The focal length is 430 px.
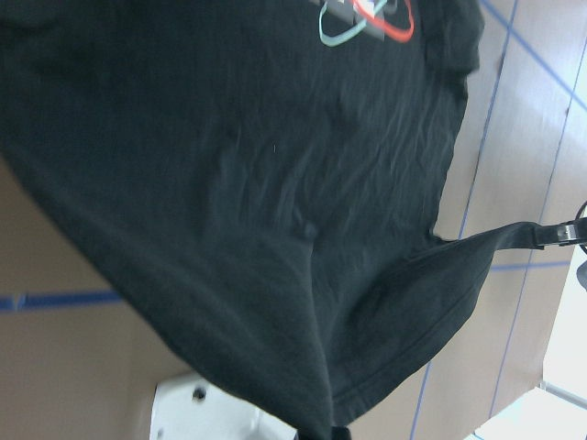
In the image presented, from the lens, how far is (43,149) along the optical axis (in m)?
0.27

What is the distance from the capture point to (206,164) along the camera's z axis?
1.149 ft

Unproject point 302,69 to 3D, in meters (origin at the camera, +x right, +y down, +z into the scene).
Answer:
(0.008, -0.143, 0.398)

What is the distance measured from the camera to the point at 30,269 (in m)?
0.28

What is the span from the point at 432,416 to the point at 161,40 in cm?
78.3

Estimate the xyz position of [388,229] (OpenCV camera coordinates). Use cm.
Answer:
(12.3, 0.9, 55.5)

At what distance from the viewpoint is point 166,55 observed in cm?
31.0

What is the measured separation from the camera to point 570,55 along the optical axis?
2.872 ft

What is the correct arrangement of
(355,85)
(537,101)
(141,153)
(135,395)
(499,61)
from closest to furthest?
(141,153) < (135,395) < (355,85) < (499,61) < (537,101)

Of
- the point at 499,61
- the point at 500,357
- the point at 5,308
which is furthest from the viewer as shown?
the point at 500,357

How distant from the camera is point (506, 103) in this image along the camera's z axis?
72.1 cm

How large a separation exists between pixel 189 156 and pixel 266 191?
0.275 ft

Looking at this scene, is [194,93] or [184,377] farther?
[184,377]

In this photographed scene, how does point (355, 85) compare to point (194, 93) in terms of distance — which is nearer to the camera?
point (194, 93)

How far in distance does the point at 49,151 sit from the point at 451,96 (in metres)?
0.51

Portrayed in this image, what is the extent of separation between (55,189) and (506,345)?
1032 millimetres

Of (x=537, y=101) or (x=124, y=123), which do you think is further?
(x=537, y=101)

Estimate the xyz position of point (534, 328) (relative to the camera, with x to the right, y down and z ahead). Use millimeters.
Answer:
(643, 285, 1140)

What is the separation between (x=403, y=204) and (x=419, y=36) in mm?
208

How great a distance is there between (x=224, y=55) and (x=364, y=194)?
0.775 ft

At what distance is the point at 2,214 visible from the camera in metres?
0.27

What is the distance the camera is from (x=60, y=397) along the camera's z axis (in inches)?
12.39

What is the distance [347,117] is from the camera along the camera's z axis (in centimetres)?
45.4
